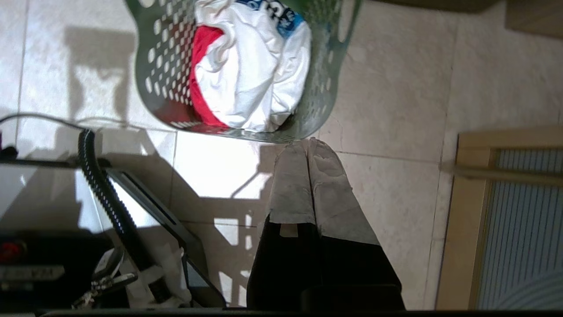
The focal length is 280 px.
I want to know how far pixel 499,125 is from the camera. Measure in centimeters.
78.4 centimeters
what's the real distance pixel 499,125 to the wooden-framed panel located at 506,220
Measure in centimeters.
31.9 centimeters
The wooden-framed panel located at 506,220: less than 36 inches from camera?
Yes
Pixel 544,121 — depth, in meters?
0.798 meters
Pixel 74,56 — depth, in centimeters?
63.0 centimeters
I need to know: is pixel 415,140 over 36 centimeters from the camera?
Yes
